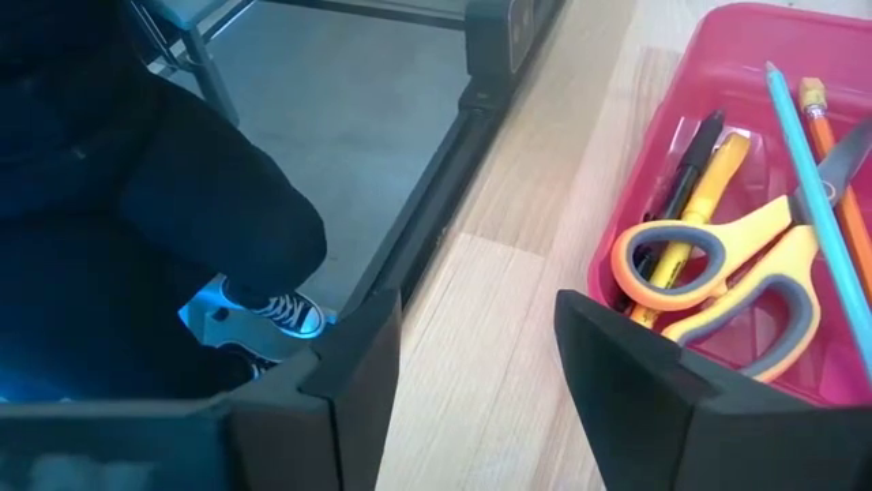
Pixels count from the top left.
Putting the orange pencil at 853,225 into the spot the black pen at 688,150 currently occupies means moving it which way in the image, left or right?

left

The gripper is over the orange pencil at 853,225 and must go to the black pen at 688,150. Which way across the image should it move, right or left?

left

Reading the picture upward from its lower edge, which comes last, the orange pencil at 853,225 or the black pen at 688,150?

the black pen

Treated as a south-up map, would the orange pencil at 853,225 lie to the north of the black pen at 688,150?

yes

